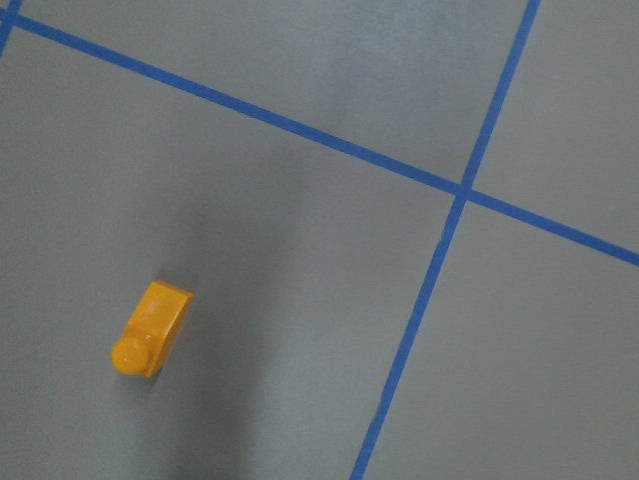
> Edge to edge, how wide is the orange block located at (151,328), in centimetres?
That'd be about 3.7 centimetres.
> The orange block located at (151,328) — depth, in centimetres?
35.5 centimetres.
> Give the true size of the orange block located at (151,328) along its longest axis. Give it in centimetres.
Approximately 7.1 centimetres.
